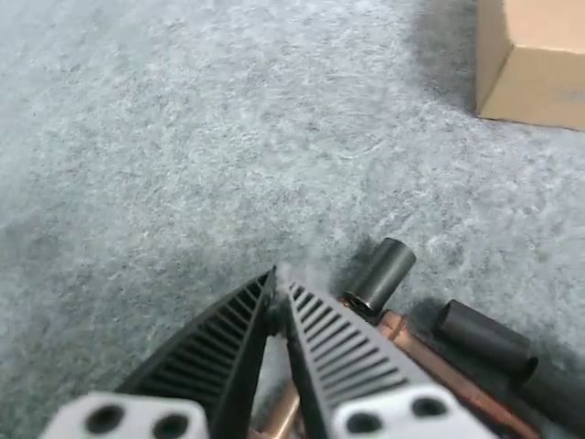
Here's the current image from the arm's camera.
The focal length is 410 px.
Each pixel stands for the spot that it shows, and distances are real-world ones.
### Can you estimate how far the spot at pixel (104, 369) is from the spot at pixel (341, 64)? No need to be exact. Tell me briefly.
Looks like 21 centimetres.

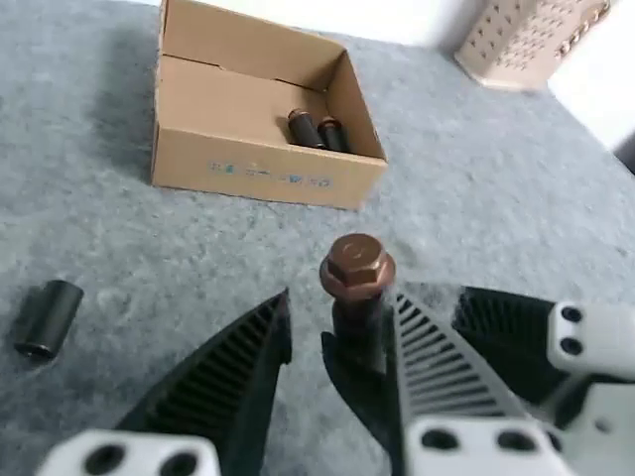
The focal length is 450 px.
### Can you estimate how far the spot at pixel (210, 305) is from the spot at pixel (504, 213)? No need to be exact. Tell me briefly.
Looks like 29 centimetres.

